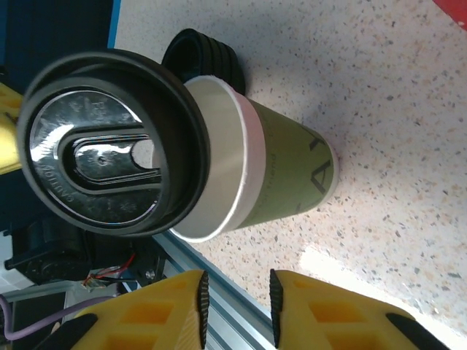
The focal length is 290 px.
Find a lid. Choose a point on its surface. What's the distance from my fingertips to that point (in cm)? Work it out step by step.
Where the fingertips would meet: pixel (238, 284), depth ≈ 9.3 cm
Lid: pixel (93, 105), depth ≈ 10.5 cm
Forward = object depth − fingertip depth = 10.5 − 9.3 = 1.2 cm
Right of the fingertips ≈ -5.4 cm
Down from the fingertips ≈ -6.1 cm
Straight-line distance = √(forward² + right² + down²) = √(1.2² + (-5.4)² + (-6.1)²) = 8.2 cm
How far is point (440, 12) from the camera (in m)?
0.17
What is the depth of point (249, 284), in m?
0.27
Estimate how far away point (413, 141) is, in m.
0.17
